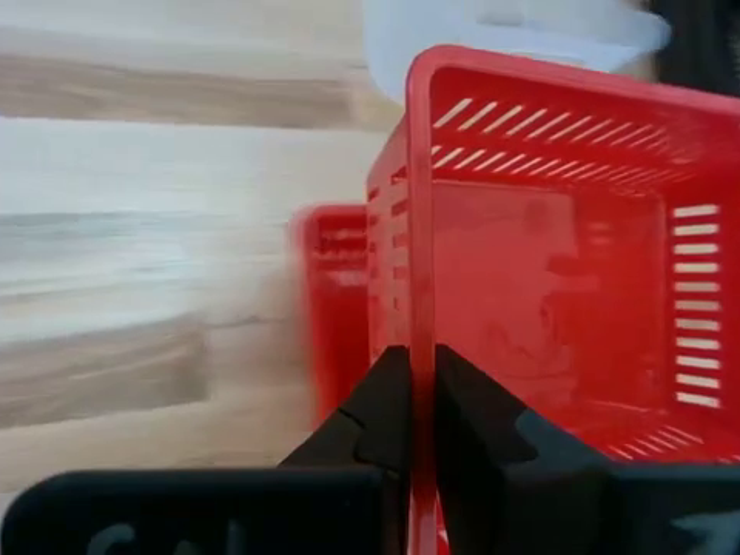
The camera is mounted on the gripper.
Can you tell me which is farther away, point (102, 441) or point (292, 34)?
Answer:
In terms of distance to the camera, between point (102, 441) and point (292, 34) the larger belongs to point (292, 34).
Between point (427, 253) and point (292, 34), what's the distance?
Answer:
From point (427, 253) to point (292, 34) it is 221 mm.
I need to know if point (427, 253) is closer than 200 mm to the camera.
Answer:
yes
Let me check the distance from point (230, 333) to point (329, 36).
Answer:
The distance of point (230, 333) from point (329, 36) is about 172 mm.
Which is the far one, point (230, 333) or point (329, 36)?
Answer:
Measured from the camera, the farther of point (230, 333) and point (329, 36) is point (329, 36).
